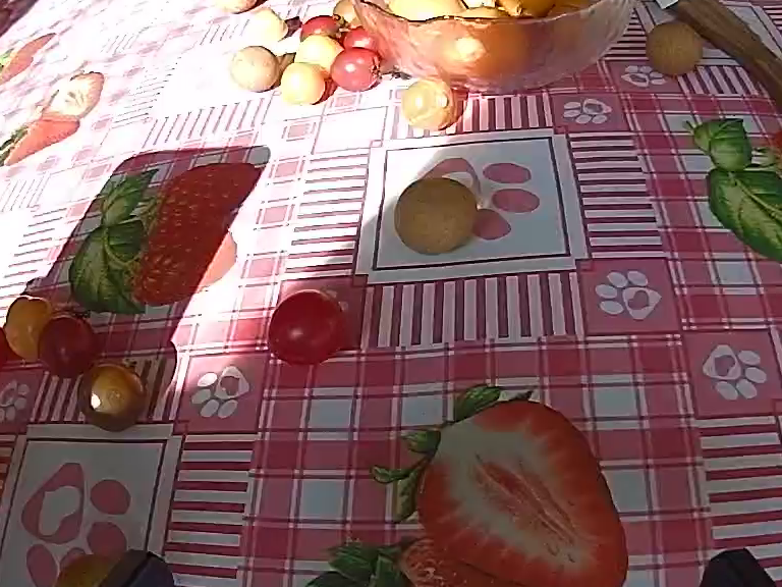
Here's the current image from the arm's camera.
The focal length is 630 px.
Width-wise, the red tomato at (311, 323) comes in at 2.4 centimeters.
